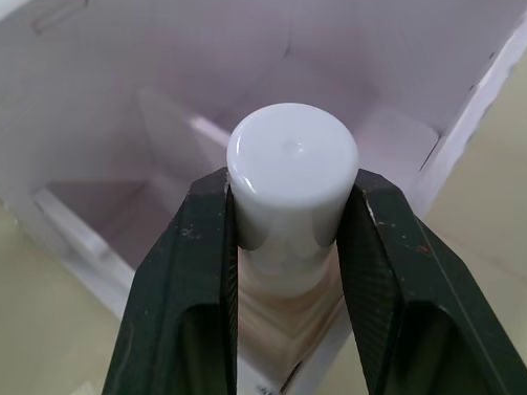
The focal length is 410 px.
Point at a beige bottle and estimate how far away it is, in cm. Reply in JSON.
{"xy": [291, 151], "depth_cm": 8.0}
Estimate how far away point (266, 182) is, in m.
0.075
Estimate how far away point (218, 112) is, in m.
0.228
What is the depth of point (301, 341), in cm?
9.7
